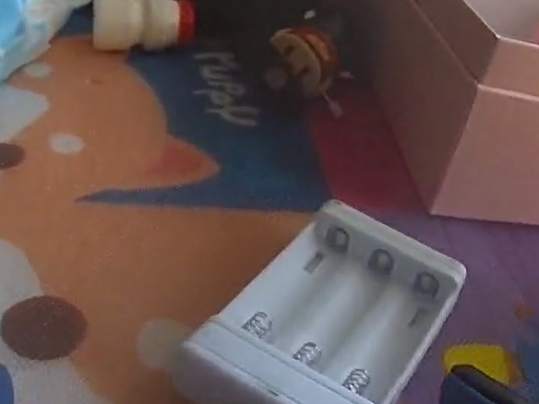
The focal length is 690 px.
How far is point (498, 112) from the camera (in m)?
0.207
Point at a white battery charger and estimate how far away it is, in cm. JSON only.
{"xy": [300, 370], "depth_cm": 15.4}
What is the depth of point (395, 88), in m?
0.273
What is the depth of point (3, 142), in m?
0.238
